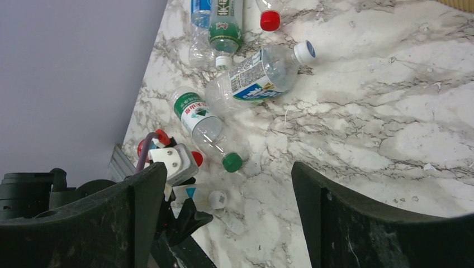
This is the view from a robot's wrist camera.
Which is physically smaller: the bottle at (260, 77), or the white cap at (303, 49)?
white cap

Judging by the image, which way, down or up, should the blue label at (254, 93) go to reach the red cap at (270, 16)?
up

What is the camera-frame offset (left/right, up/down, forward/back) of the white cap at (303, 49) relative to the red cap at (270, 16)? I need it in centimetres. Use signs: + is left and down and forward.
[-3.7, 7.3, -5.5]

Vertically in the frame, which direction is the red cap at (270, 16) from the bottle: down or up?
up

